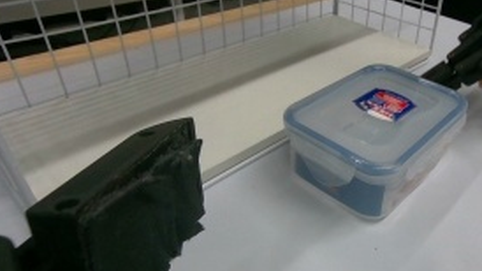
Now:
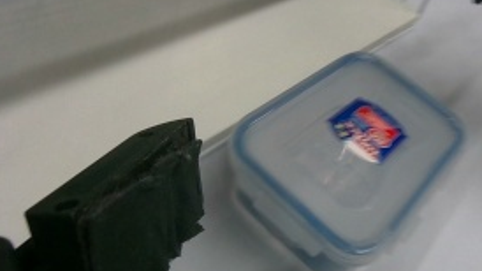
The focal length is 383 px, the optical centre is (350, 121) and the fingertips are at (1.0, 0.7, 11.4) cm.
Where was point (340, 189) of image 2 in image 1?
[365, 136]
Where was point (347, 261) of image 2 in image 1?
[374, 177]
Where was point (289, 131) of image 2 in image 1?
[325, 109]
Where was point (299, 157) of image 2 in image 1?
[334, 121]
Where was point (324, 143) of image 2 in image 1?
[352, 113]
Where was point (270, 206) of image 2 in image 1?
[315, 152]
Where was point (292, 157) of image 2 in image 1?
[329, 121]
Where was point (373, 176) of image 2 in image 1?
[391, 128]
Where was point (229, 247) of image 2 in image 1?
[289, 204]
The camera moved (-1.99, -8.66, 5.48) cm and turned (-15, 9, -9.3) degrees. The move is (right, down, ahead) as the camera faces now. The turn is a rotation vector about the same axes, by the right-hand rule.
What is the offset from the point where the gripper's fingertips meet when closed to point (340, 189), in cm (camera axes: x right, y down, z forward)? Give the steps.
Match in image 1: (365, 136)
Lens distortion: small
Without the rotation = (365, 136) rotated by (15, -9, 9.3) degrees = (310, 32)
Shift in y = 32 − 189 = -157 px
Pixels from centre = 32 − 121 = -89 px
Depth = (focal length × move down − pixels from centre × move ahead) / shift = (383 × (-8.66) − (-89) × 5.48) / (-157) = (-3316.78 − (-487.72)) / (-157) = -2829.06 / (-157) = 18.0 cm
Right of the camera = (x − centre x) × depth / focal length = (340 − 350) × 18.0 / 383 = -0.5 cm
Down from the camera = (y − centre y) × depth / focal length = (189 − 121) × 18.0 / 383 = 3.2 cm
From the fingertips = (right, down, depth) − fingertips = (-0.5, 3.2, 18.0) − (1.0, 0.7, 11.4) = (-1.5, 2.5, 6.6) cm
Between the fingers? no
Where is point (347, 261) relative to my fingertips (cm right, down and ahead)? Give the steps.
Match in image 1: (374, 177)
Lens distortion: small
Without the rotation = (374, 177) rotated by (15, -9, 9.3) degrees = (312, 75)
Shift in y = 75 − 261 = -186 px
Pixels from centre = 75 − 121 = -46 px
Depth = (focal length × move down − pixels from centre × move ahead) / shift = (383 × (-8.66) − (-46) × 5.48) / (-186) = (-3316.78 − (-252.08)) / (-186) = -3064.7 / (-186) = 16.5 cm
Right of the camera = (x − centre x) × depth / focal length = (347 − 350) × 16.5 / 383 = -0.1 cm
Down from the camera = (y − centre y) × depth / focal length = (261 − 121) × 16.5 / 383 = 6.0 cm
From the fingertips = (right, down, depth) − fingertips = (-0.1, 6.0, 16.5) − (1.0, 0.7, 11.4) = (-1.1, 5.3, 5.1) cm
Between the fingers? no
